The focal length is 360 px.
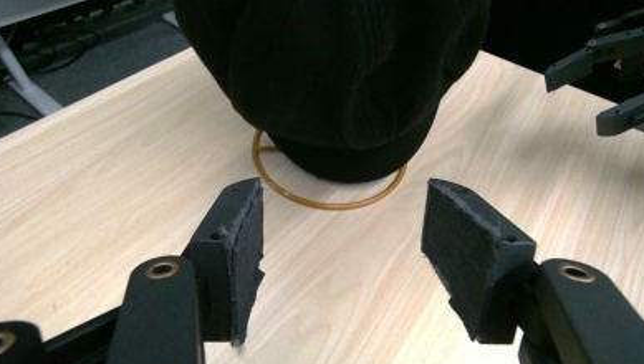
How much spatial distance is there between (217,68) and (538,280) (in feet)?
0.754

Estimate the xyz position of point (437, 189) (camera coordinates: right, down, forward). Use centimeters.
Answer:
(3.0, 0.2, 9.4)

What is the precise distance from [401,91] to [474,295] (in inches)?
6.97

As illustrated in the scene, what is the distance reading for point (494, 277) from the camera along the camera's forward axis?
73 mm

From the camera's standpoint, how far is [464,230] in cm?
8.3

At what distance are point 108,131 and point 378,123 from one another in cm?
29.2

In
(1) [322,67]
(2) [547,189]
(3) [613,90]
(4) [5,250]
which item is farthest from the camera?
(3) [613,90]

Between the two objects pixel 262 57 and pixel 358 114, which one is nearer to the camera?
pixel 262 57

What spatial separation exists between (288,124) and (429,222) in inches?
6.21

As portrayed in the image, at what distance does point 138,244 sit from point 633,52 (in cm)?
44.9

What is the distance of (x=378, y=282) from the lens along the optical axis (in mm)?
288

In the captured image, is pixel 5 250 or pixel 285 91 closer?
pixel 285 91

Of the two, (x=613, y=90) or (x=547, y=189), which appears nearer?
(x=547, y=189)

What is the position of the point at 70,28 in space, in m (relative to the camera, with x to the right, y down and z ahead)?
(-1.215, -0.741, 1.696)

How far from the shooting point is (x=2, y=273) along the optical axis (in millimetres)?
266

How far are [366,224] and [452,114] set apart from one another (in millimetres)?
198

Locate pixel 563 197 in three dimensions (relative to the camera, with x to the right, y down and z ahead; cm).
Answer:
(24.1, 1.6, 36.2)

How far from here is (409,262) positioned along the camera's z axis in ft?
0.990

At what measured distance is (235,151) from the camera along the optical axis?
1.209ft

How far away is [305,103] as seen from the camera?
0.732 ft

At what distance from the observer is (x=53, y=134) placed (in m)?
0.363

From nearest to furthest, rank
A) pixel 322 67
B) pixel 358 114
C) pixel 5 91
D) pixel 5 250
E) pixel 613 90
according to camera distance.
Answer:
1. pixel 322 67
2. pixel 358 114
3. pixel 5 250
4. pixel 613 90
5. pixel 5 91

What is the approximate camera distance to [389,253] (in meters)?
0.306
